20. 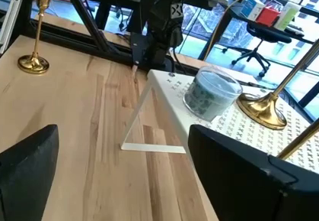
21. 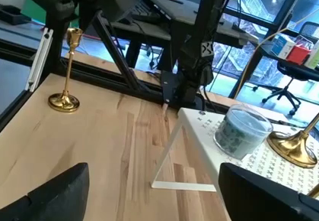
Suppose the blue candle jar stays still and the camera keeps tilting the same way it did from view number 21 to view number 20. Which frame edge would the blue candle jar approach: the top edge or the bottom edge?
the top edge
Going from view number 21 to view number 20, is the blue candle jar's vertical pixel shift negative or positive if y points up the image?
positive
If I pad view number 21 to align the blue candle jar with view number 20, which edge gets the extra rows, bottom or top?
bottom
